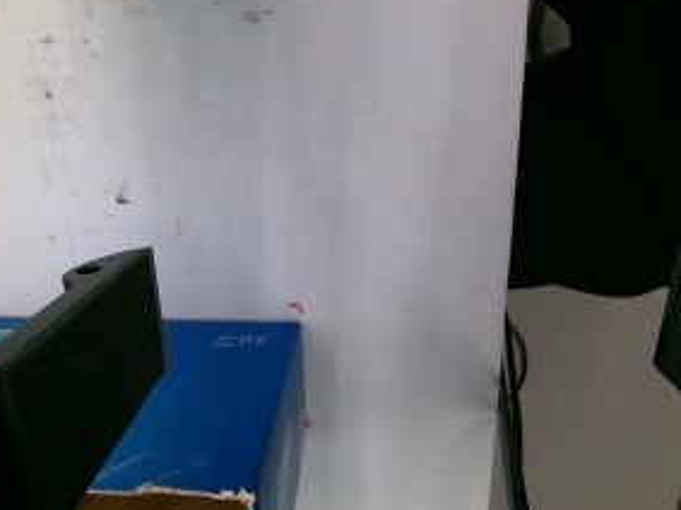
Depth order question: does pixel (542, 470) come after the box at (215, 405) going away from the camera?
Yes.
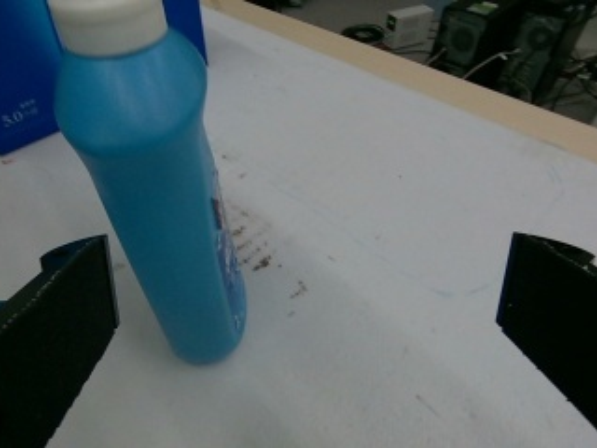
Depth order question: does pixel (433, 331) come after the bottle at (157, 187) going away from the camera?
Yes.
